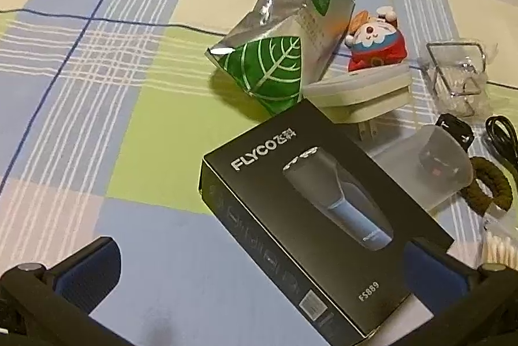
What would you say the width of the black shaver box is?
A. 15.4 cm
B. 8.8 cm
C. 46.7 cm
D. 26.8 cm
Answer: B.
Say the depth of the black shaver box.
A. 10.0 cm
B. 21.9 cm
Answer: B.
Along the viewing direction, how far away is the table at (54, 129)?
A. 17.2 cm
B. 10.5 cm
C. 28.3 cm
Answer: C.
